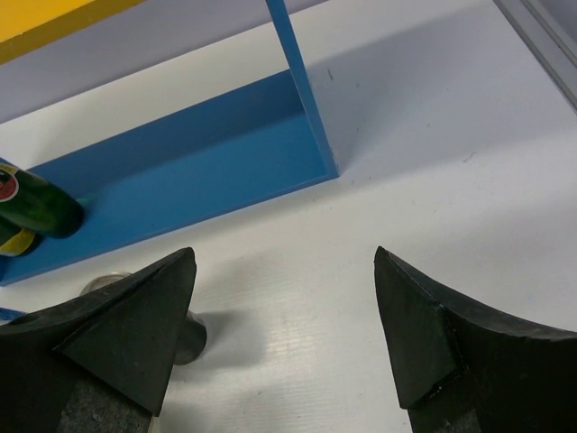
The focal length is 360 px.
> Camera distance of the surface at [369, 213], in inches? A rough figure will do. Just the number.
16
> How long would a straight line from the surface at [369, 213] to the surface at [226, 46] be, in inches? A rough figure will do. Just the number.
16
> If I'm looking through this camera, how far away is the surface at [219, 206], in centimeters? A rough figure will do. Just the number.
45
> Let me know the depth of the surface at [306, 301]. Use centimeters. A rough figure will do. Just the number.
38
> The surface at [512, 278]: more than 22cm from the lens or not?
Yes
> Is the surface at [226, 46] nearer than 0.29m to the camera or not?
No
